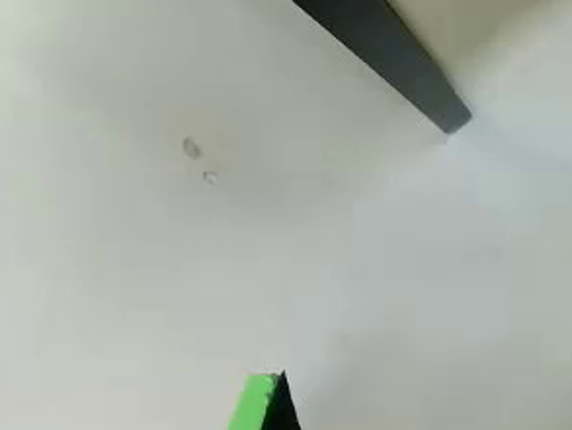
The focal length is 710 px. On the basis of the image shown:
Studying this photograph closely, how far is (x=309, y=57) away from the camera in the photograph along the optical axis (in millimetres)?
258

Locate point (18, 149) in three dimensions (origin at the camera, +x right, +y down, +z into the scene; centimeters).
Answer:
(-12.2, -2.8, 30.6)

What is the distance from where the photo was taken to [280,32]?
26.3cm

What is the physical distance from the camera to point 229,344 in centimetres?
26.3

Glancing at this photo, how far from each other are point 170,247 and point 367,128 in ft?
0.29

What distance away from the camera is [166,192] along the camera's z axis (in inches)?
10.87

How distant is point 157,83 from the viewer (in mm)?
281

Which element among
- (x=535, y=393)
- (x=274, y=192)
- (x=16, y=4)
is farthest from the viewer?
(x=16, y=4)

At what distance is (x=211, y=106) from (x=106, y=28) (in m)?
0.07

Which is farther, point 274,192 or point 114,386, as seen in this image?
point 114,386

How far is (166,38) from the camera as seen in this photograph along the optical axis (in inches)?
11.05

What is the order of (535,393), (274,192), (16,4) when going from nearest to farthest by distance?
(535,393) → (274,192) → (16,4)

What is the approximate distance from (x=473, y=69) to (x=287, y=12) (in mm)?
75

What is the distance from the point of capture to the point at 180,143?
27.5 cm

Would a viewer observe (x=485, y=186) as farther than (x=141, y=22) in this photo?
No

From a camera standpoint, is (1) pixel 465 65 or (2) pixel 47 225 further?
(2) pixel 47 225

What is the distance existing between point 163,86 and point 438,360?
150mm

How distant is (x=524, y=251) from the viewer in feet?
0.74

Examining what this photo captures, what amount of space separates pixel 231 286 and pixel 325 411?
5.8 cm

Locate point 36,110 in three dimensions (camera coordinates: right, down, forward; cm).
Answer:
(-11.3, -4.5, 30.3)

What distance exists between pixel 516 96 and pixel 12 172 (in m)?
0.22

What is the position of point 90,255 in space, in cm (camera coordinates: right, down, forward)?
(-8.2, 1.7, 28.8)

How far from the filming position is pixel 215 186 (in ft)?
0.88
